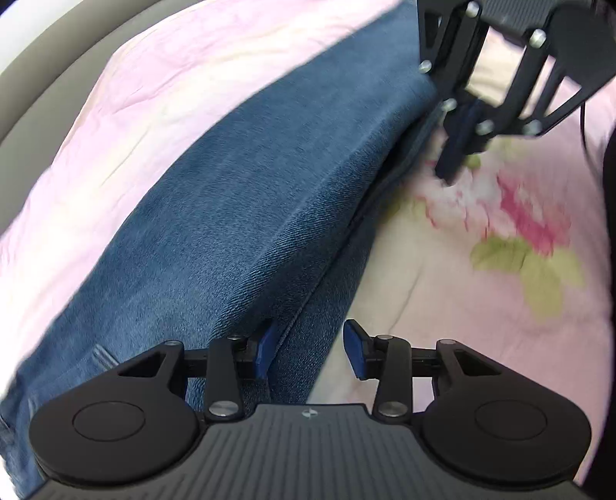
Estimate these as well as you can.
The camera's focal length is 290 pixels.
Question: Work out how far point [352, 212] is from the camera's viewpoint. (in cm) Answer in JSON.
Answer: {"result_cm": 17.1}

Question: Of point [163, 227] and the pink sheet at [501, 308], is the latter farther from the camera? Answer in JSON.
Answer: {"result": false}

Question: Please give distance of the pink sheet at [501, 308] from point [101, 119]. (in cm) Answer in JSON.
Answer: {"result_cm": 86.0}

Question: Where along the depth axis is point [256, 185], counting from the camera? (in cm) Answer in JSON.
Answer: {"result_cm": 23.1}

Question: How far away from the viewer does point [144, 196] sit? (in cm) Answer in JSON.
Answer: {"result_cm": 28.5}

